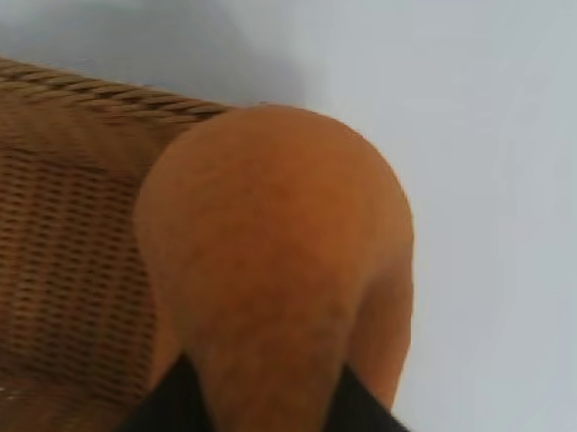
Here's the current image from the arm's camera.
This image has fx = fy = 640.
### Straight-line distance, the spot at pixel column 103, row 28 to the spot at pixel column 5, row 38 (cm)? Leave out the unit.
5.6

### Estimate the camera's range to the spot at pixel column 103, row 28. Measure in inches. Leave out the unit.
13.4

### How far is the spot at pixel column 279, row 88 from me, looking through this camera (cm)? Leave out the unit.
32.3

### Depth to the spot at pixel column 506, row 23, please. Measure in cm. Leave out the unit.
31.5

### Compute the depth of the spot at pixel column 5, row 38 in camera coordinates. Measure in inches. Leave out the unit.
13.6

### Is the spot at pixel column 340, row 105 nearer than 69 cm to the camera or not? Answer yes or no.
yes

